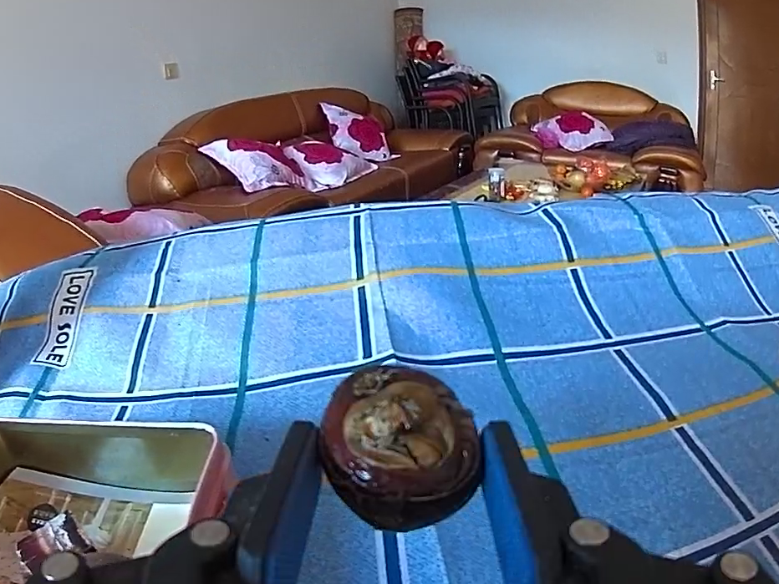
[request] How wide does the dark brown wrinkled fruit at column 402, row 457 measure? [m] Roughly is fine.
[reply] about 0.04 m
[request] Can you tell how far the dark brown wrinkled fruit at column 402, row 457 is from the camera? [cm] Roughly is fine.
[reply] about 11 cm
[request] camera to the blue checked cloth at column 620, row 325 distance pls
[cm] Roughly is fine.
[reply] about 32 cm
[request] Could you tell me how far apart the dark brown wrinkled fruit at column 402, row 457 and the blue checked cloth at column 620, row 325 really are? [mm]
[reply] about 264 mm
